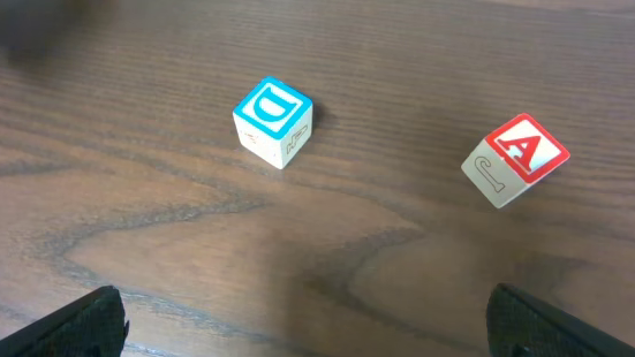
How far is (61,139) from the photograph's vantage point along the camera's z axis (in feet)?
0.664

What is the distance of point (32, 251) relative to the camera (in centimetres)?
17.5

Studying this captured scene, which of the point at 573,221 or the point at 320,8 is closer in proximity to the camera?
the point at 573,221

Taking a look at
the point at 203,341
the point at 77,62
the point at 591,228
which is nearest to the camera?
the point at 203,341

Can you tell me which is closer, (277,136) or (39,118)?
(277,136)

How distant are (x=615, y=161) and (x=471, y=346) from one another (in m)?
0.132

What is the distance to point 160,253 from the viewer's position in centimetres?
17.7

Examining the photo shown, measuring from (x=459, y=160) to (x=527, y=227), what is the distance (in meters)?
0.047

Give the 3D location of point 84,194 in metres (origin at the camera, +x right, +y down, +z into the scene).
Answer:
(-0.122, 0.008, 0.189)

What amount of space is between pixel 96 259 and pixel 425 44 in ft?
0.742

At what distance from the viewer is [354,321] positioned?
16.8 cm

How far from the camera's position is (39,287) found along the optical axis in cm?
16.8

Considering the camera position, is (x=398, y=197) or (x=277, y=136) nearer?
(x=277, y=136)

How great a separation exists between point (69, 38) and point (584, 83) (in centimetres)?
32.6

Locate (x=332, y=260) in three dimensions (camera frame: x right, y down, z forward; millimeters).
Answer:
(7, 39, 179)

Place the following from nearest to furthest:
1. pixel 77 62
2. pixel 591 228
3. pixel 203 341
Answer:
pixel 203 341
pixel 591 228
pixel 77 62

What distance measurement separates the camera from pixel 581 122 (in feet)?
0.717

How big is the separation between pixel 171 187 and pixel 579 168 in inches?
8.56

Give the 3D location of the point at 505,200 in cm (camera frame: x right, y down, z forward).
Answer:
(9.2, 1.1, 18.7)

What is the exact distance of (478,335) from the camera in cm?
16.7

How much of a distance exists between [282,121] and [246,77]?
6.6cm

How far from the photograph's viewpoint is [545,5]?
26.0cm

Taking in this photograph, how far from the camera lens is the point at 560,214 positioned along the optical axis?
0.194 metres
